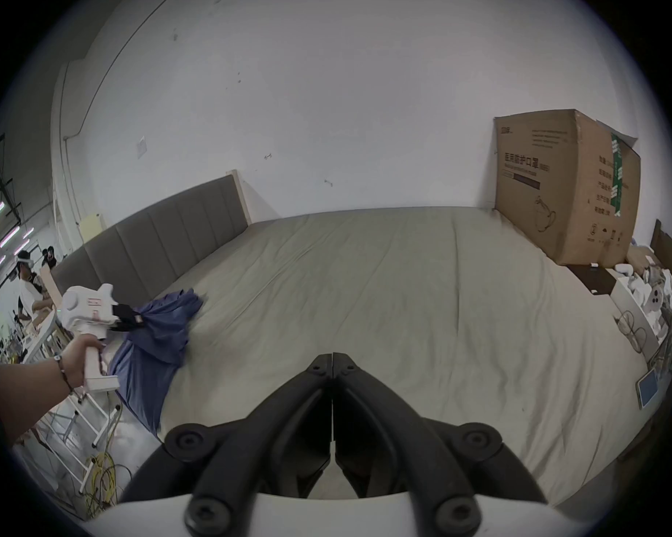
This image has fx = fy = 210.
<question>What's the depth to point (x=418, y=301)?</question>
<answer>424 mm</answer>
<question>What's the depth to point (x=187, y=160)?</question>
<answer>1153 mm</answer>
<question>What's the depth to point (x=467, y=199)?</question>
<answer>937 mm</answer>
